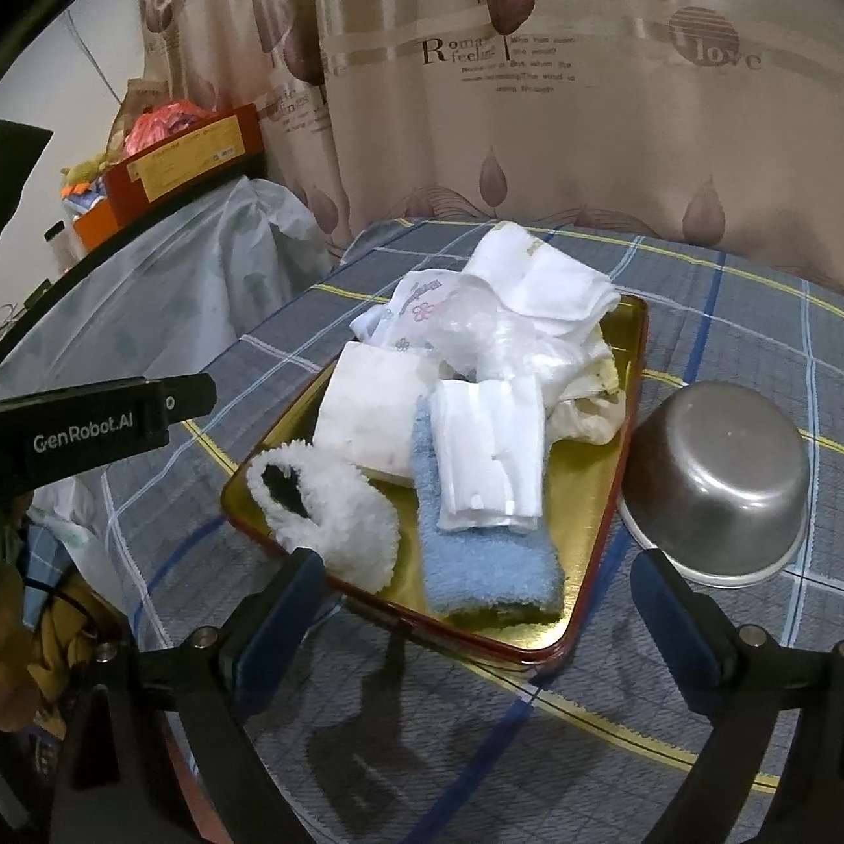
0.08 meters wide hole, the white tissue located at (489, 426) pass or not yes
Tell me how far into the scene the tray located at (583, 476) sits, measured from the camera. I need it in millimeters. 211 millimeters
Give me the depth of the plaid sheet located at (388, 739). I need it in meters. 0.130 meters
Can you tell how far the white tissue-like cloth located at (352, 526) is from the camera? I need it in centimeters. 15.3 centimeters
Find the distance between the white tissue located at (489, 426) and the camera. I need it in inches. 6.4 inches
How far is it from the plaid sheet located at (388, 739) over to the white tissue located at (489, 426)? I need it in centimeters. 14.2 centimeters
